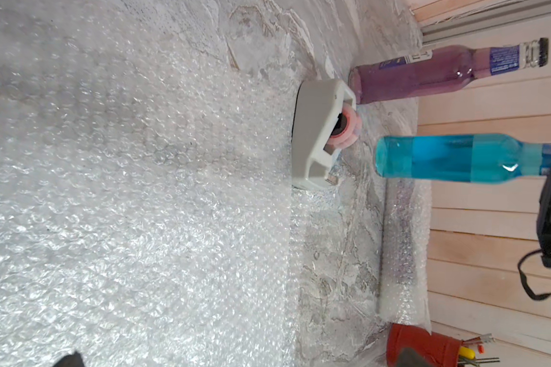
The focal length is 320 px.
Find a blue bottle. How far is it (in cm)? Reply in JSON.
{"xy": [484, 158], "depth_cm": 34.5}
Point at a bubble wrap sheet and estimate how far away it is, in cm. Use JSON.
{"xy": [56, 52], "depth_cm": 19.3}
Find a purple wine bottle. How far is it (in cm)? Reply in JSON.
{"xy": [442, 70], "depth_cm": 38.4}
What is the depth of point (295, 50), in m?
0.37
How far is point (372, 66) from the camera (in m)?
0.45
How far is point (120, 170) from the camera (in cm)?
22.4
